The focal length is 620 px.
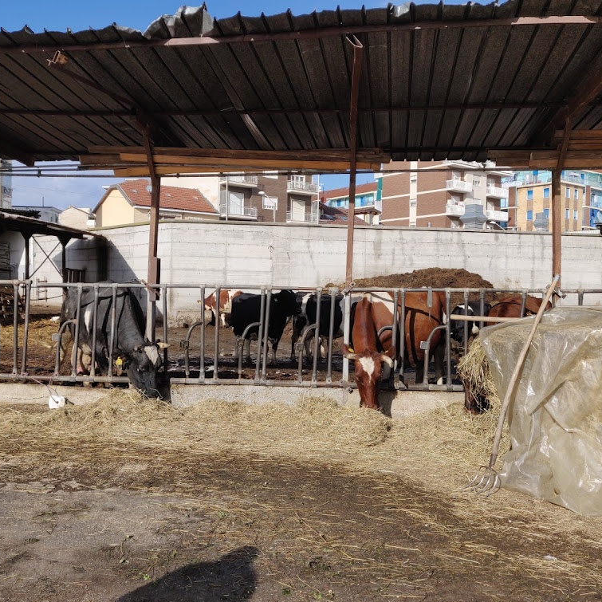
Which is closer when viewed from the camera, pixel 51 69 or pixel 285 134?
pixel 51 69

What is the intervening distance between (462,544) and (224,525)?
1592 mm

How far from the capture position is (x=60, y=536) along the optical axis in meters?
4.03

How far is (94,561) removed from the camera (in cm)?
364

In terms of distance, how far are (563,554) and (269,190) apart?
189 ft

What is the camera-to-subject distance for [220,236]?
2023 centimetres

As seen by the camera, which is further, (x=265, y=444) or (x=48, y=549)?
(x=265, y=444)

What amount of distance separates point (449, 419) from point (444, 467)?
1.21 m

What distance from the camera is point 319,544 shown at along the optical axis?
3937 millimetres

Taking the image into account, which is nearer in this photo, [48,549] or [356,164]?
[48,549]

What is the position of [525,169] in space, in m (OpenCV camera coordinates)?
(3.21, -1.88, 8.92)

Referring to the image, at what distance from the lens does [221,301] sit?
1536cm

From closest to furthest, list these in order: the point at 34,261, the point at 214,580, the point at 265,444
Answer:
the point at 214,580 → the point at 265,444 → the point at 34,261

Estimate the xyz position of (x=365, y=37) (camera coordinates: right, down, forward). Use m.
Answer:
(0.62, -2.53, 5.98)

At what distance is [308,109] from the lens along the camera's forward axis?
7640 millimetres

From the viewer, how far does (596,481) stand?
15.0 ft

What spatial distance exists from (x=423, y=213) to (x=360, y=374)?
61.6m

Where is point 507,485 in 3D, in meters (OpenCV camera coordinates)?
(1.69, 1.50, 5.06)

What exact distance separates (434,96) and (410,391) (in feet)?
11.3

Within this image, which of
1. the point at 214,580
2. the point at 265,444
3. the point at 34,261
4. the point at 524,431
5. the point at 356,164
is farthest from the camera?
the point at 34,261

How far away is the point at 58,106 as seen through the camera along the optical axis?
790cm

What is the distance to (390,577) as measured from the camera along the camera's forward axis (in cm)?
350

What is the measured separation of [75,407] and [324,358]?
5763 millimetres
